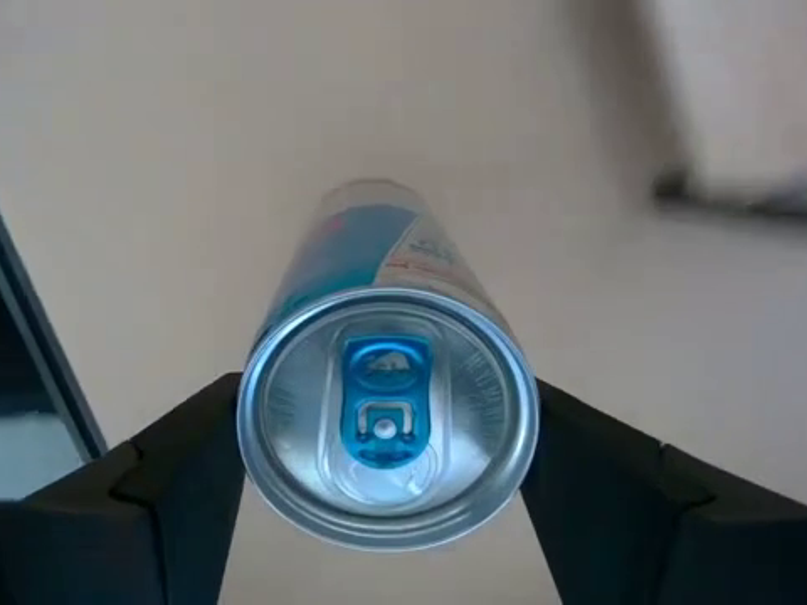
Prompt: vertical offset of the blue can @ column 390, row 394 from the tool axis in the gripper frame?
Response: up 0.4 inches

